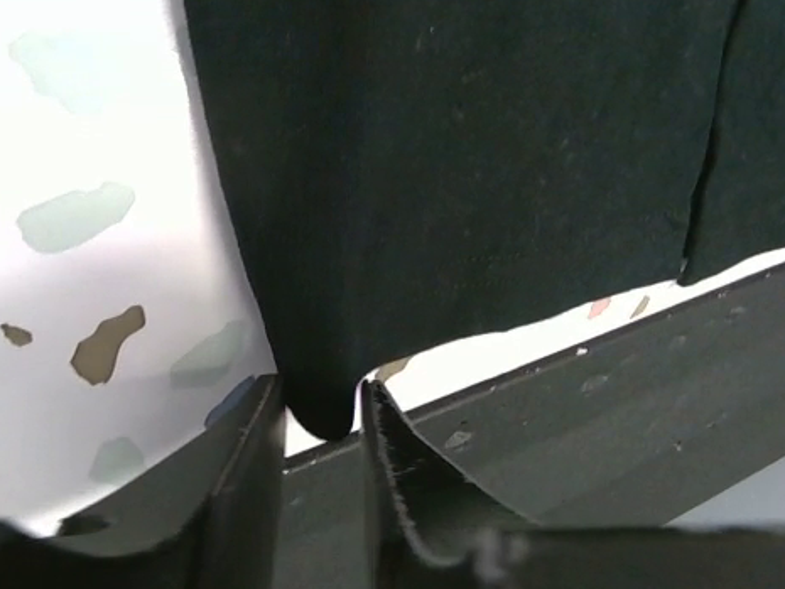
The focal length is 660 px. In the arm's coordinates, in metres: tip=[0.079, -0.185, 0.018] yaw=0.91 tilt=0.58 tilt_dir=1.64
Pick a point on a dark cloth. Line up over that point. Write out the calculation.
Dark cloth: at (465, 68)
Where the gripper would land: (307, 371)
Error right in the image ≈ 0.039 m
Error up in the image ≈ 0.066 m
Image right, in the arm's axes = (cos(yaw), sin(yaw)) = (cos(0.91), sin(0.91)) = (0.614, 0.790)
Image up, in the arm's axes = (-sin(yaw), cos(yaw)) = (-0.790, 0.614)
Move = error right × image right + error up × image up = 0.039 × (0.614, 0.790) + 0.066 × (-0.790, 0.614) = (-0.028, 0.071) m
Goal = tip + move = (0.079, -0.185) + (-0.028, 0.071) = (0.051, -0.114) m
Distance to move = √((-0.028)² + 0.071²) = 0.076 m
Lined up before moving (within 0.02 m)? 0.076 ≥ 0.02, so no
